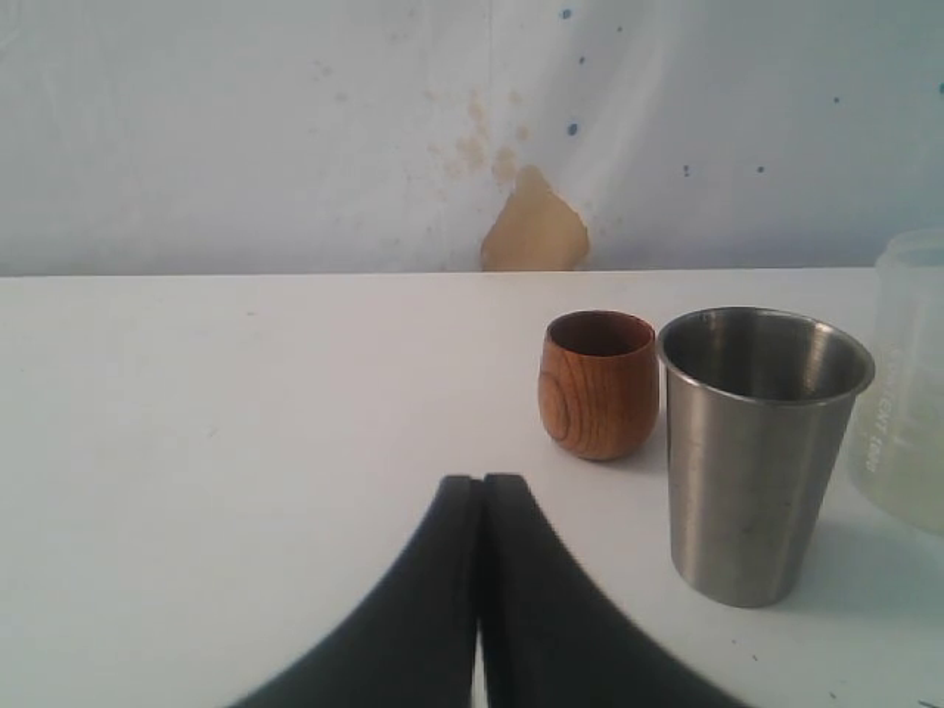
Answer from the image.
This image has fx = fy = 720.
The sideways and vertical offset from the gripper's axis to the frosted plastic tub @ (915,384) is 22 centimeters right and 8 centimeters down.
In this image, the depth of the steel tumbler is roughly 29 centimeters.
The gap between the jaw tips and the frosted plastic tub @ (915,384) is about 33 centimeters.
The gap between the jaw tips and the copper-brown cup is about 30 centimeters.
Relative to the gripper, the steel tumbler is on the right.
